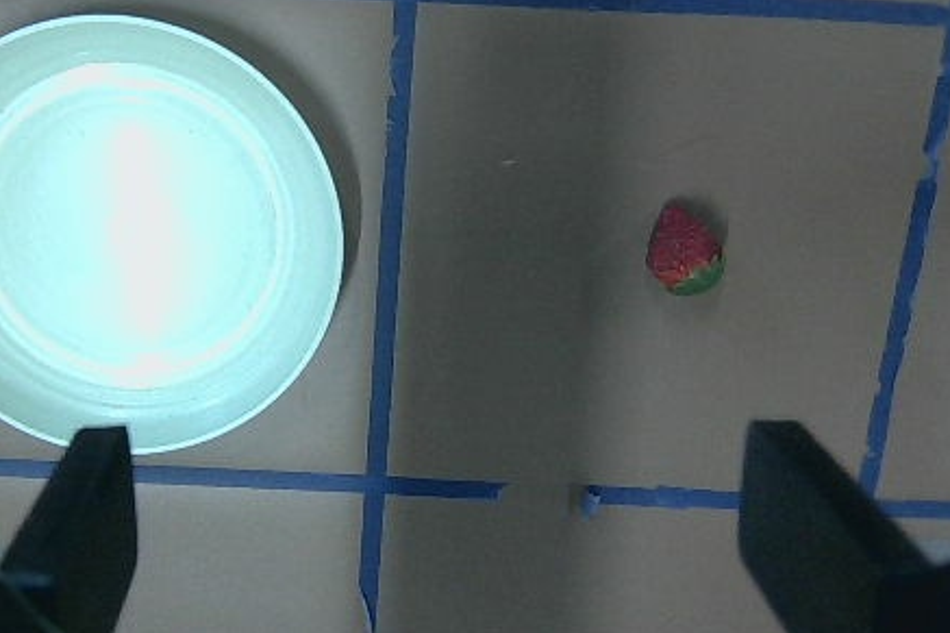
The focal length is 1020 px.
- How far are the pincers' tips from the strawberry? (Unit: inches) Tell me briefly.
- 12.1 in away.
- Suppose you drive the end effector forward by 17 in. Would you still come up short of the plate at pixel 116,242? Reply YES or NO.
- NO
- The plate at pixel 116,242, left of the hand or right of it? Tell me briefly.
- left
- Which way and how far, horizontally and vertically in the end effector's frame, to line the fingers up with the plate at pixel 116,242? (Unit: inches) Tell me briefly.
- Go 5.1 in to the left and 1.6 in down.
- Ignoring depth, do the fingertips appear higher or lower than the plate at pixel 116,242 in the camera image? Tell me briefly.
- The fingertips are lower in the camera image.
